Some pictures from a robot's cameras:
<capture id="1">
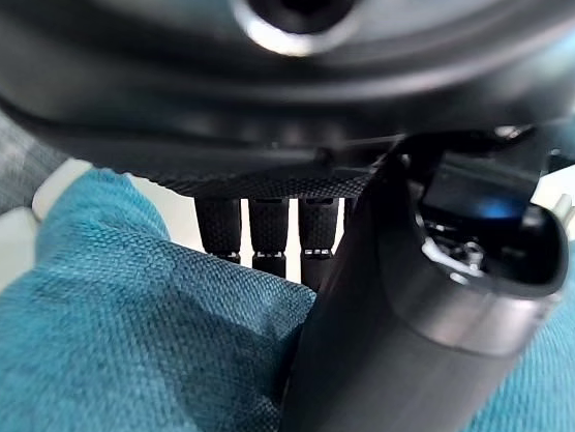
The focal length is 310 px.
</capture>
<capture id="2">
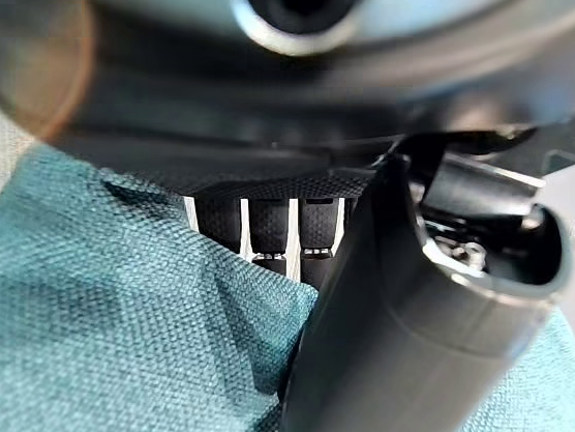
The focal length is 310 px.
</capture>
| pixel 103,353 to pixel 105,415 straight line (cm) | 1.4 |
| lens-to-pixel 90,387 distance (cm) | 7.5 |
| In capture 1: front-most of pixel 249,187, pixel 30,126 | pixel 30,126 |
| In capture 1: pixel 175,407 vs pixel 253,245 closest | pixel 175,407 |
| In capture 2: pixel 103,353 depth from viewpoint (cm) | 7.8 |
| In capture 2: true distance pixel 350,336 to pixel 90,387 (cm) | 6.3 |
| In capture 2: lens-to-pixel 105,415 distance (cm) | 7.3 |
